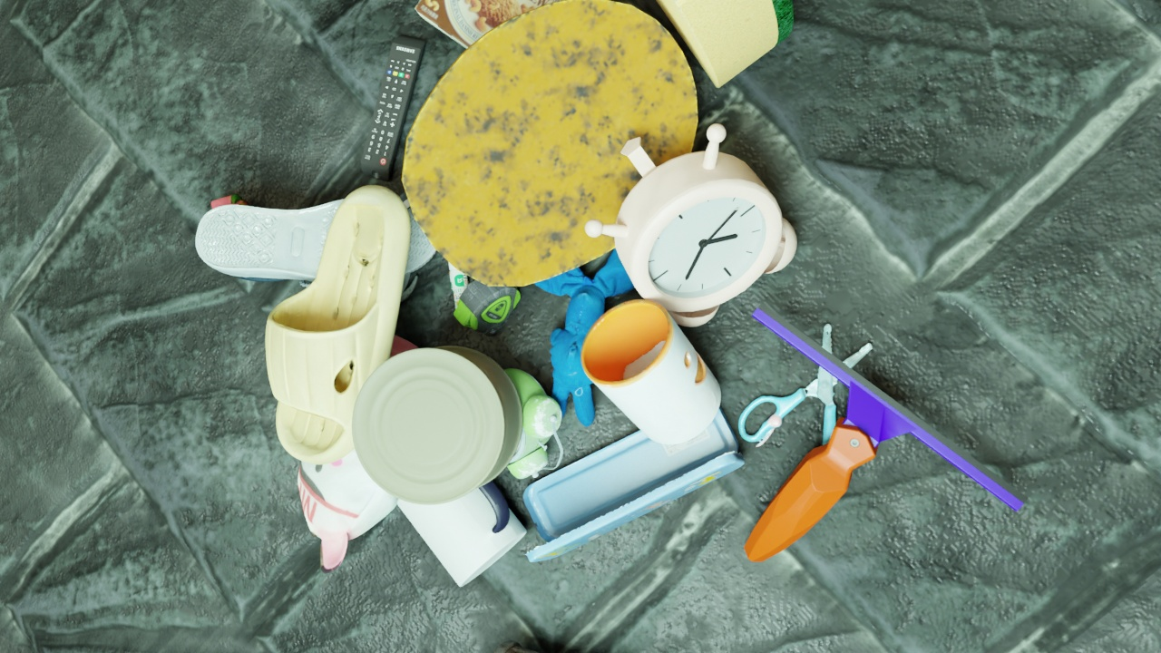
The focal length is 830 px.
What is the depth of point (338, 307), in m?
0.69
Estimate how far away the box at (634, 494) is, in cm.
73.3
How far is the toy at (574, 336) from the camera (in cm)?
75.4
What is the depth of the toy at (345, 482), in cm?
80.0
